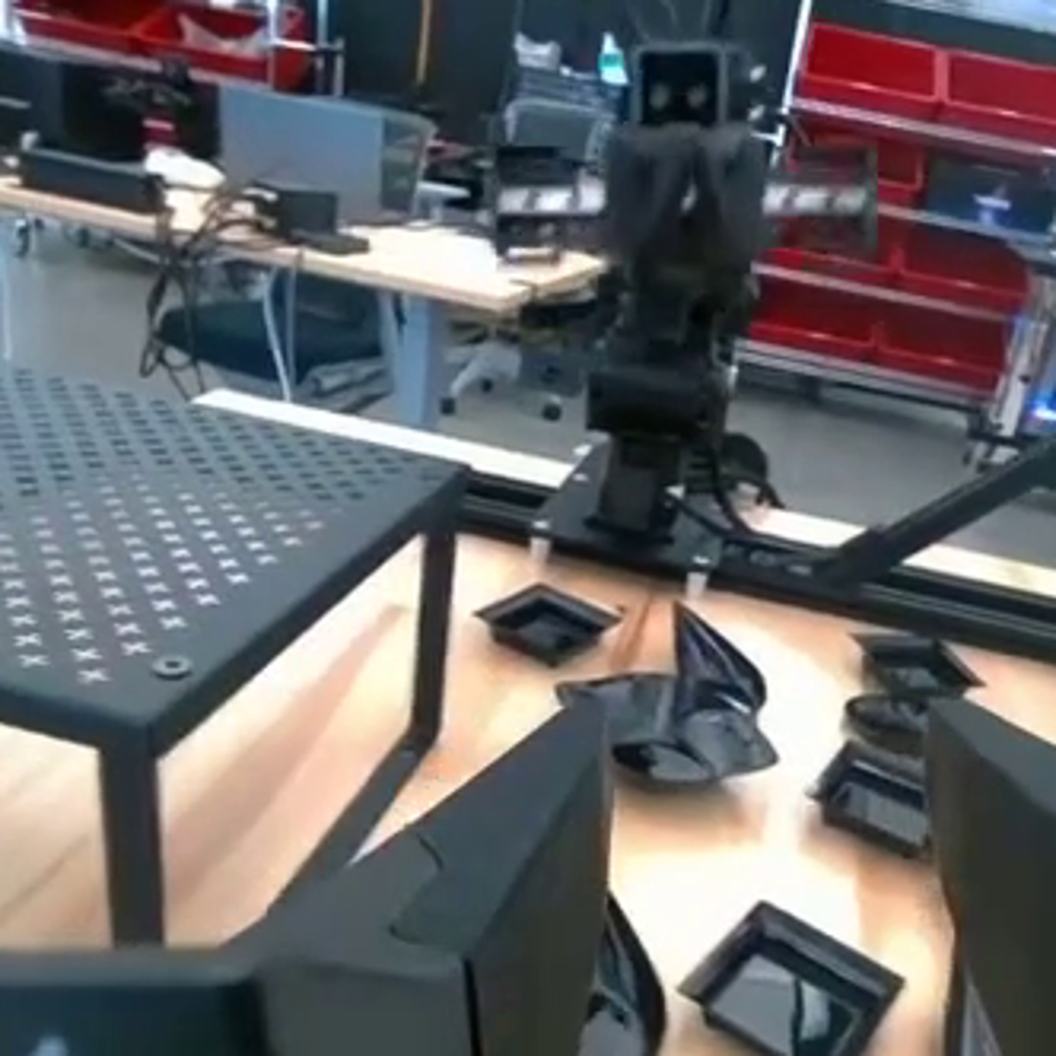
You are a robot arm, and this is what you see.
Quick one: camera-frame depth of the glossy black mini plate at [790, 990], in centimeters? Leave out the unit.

37.0

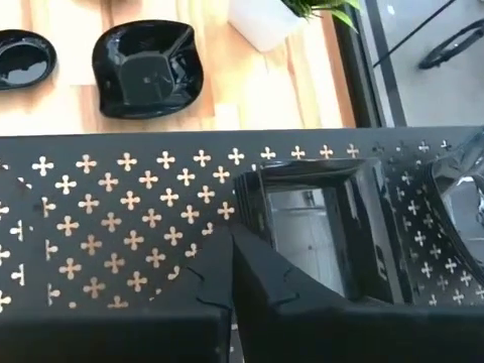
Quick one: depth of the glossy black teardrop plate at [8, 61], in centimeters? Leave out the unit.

25.1

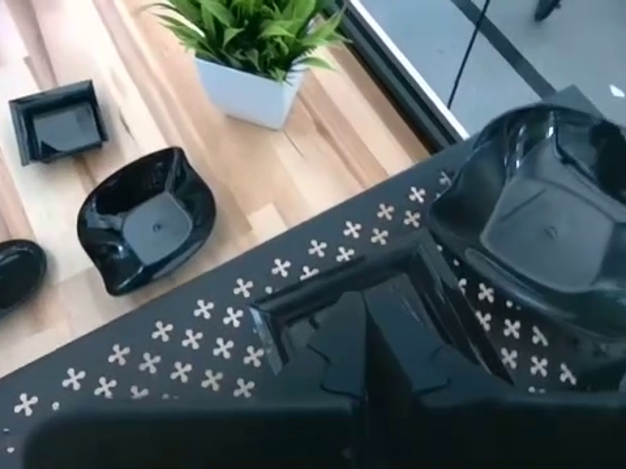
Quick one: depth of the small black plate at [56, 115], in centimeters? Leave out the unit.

32.7

